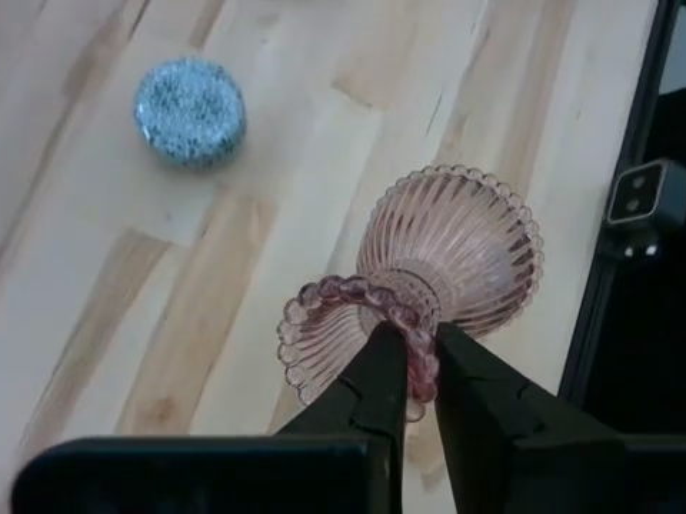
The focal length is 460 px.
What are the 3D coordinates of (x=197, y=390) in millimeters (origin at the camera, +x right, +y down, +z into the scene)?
(-98, 91, 322)

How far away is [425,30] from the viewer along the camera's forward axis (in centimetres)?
42.3

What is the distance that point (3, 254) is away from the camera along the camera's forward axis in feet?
1.014

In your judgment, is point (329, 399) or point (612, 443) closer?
point (612, 443)

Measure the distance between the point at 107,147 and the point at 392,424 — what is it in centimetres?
33.8

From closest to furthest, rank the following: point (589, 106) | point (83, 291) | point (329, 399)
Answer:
1. point (329, 399)
2. point (83, 291)
3. point (589, 106)

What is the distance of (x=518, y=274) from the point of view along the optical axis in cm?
13.6

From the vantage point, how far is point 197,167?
34.9cm

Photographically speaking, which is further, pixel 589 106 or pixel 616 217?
pixel 589 106

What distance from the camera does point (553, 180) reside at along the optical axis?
42.7 cm

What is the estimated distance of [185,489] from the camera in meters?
0.037

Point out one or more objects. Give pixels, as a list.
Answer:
- pink glass candle holder [445, 271]

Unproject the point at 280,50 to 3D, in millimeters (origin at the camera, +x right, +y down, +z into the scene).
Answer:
(-50, -169, 383)

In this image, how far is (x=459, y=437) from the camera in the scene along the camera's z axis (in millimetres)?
79

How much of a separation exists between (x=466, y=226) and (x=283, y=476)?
113 mm

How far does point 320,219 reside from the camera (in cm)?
36.5

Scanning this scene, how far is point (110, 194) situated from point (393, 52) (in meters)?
0.260

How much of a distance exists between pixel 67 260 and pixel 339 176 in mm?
200
